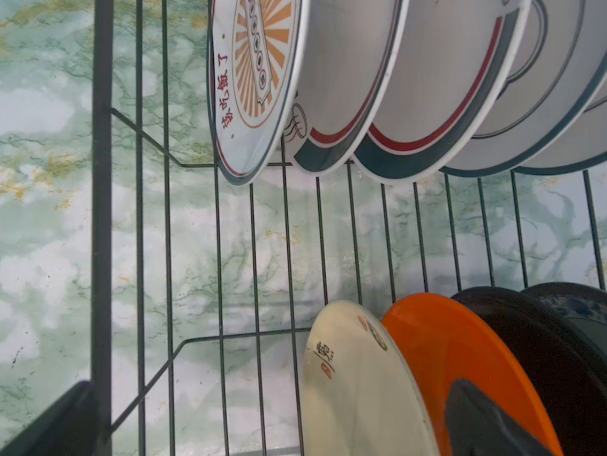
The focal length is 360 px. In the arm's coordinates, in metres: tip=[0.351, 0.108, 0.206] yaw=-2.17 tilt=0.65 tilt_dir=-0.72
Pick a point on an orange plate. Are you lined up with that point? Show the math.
Orange plate: pixel (451, 347)
Where the gripper would land if it went straight down: (241, 313)
Error right in the picture ≈ 0.117 m
Error up in the picture ≈ -0.008 m
Picture right, in the arm's axes = (cos(yaw), sin(yaw)) = (cos(-2.17), sin(-2.17)) = (-0.564, -0.826)
Picture up, in the arm's axes = (-sin(yaw), cos(yaw)) = (0.826, -0.564)
Move = error right × picture right + error up × picture up = 0.117 × (-0.564, -0.826) + (-0.008) × (0.826, -0.564) = (-0.073, -0.092) m
New position = tip + move = (0.351, 0.108) + (-0.073, -0.092) = (0.278, 0.016) m
Length of the move = √((-0.073)² + (-0.092)²) = 0.117 m
Lined up (within 0.02 m)? 0.117 ≥ 0.02, so no
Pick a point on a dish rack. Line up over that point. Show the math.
Dish rack: pixel (151, 157)
Where the gripper would land if it went straight down: (241, 313)
Error right in the picture ≈ -0.076 m
Error up in the picture ≈ 0.115 m
Picture right, in the arm's axes = (cos(yaw), sin(yaw)) = (cos(-2.17), sin(-2.17)) = (-0.564, -0.826)
Picture up, in the arm's axes = (-sin(yaw), cos(yaw)) = (0.826, -0.564)
Move = error right × picture right + error up × picture up = -0.076 × (-0.564, -0.826) + 0.115 × (0.826, -0.564) = (0.138, -0.002) m
New position = tip + move = (0.351, 0.108) + (0.138, -0.002) = (0.489, 0.106) m
Length of the move = √(0.138² + (-0.002)²) = 0.138 m
Lined up already (within 0.02 m)? 0.138 ≥ 0.02, so no
